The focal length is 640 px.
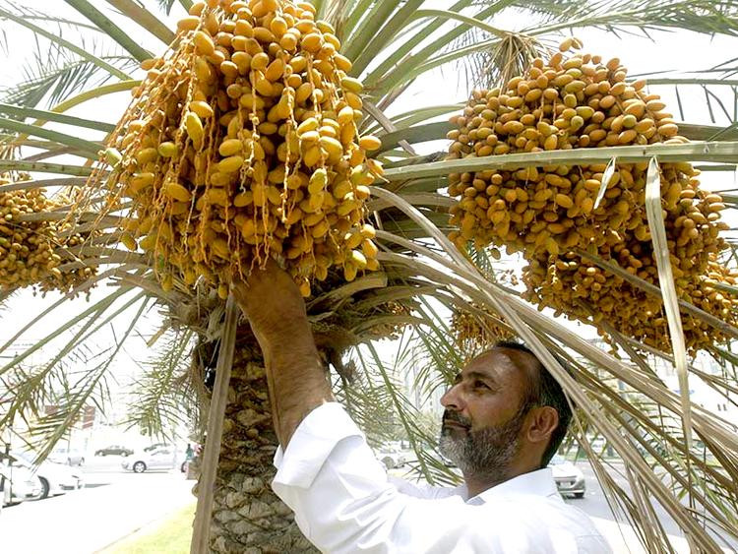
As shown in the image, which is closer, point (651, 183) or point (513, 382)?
point (651, 183)

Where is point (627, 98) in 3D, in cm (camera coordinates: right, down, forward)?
(59, -41, 146)

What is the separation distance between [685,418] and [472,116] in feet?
3.09

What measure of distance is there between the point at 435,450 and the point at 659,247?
2.60m

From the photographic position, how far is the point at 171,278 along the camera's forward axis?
1.24m

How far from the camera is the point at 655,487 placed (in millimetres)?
1119

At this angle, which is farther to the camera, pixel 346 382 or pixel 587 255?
pixel 346 382

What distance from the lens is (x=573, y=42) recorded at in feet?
5.48

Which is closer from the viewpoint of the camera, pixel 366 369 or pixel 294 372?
pixel 294 372

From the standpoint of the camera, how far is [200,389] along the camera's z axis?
2.30m

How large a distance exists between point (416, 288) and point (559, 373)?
1.05 metres

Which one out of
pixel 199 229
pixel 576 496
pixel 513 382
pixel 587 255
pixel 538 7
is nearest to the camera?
pixel 199 229

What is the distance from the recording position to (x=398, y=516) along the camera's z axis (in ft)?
4.14

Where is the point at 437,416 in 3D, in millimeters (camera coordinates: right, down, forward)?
(636, 1300, 5984)

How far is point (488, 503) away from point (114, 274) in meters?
1.49

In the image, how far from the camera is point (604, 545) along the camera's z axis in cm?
145

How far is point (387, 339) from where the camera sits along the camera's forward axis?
10.6 ft

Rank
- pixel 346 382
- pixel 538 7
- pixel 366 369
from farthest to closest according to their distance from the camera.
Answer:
pixel 366 369
pixel 538 7
pixel 346 382

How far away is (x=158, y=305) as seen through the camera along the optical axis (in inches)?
105

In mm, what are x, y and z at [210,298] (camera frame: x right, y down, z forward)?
(-531, 72, 2150)

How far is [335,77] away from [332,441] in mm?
685

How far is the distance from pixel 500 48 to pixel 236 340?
129cm

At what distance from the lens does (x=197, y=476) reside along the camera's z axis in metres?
2.42
